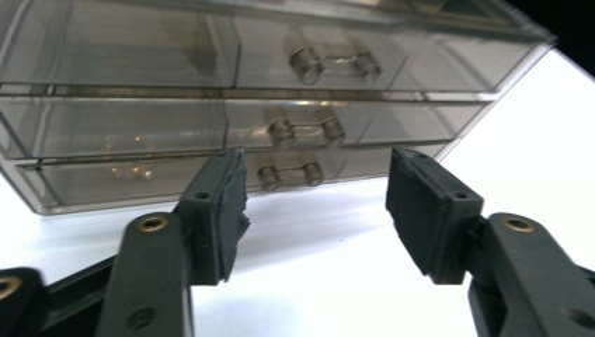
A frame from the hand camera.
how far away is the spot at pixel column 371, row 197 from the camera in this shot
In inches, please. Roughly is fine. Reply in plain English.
The spot at pixel column 371, row 197 appears at a camera distance of 8 inches.
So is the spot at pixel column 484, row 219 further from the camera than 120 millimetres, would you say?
no
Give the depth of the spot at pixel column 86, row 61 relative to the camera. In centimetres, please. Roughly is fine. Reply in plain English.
The spot at pixel column 86, row 61 lies at roughly 9 centimetres from the camera.
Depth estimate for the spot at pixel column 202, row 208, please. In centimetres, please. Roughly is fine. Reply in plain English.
From the lens, the spot at pixel column 202, row 208 is about 7 centimetres away.
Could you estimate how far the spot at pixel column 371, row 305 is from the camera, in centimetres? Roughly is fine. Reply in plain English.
In this image, the depth of the spot at pixel column 371, row 305 is roughly 15 centimetres.
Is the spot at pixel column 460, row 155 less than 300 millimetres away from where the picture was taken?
yes
